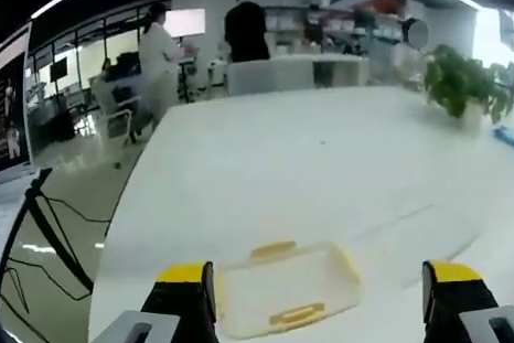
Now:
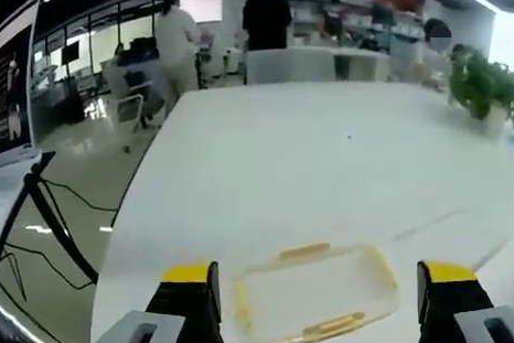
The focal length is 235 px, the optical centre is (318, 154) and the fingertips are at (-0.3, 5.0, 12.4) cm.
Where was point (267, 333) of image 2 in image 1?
[241, 324]
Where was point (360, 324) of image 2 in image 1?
[322, 316]
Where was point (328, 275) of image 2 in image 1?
[294, 271]
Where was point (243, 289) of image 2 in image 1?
[220, 285]
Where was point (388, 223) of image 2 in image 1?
[356, 221]
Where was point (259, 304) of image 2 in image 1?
[234, 298]
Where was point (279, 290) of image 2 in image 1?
[251, 285]
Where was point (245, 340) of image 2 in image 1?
[221, 330]
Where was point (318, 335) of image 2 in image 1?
[283, 325]
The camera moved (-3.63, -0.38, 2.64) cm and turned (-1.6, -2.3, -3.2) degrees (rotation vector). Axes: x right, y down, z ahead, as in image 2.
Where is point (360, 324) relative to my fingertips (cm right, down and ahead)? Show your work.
In image 1: (322, 316)
Lens distortion: too large to triangulate
Depth by eye ≈ 19.5 cm
Right of the camera ≈ 4.3 cm
Down from the camera ≈ 17.7 cm
Offset = (right, down, depth) - fingertips = (4.3, 17.7, 19.5) - (-0.3, 5.0, 12.4) = (4.6, 12.7, 7.1) cm
Between the fingers? no
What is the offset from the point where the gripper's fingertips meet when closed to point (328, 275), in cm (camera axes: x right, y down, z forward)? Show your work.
In image 1: (294, 271)
Lens distortion: too large to triangulate
Depth by eye ≈ 25.4 cm
Right of the camera ≈ 1.1 cm
Down from the camera ≈ 14.3 cm
Offset = (right, down, depth) - fingertips = (1.1, 14.3, 25.4) - (-0.3, 5.0, 12.4) = (1.4, 9.3, 13.0) cm
Between the fingers? no
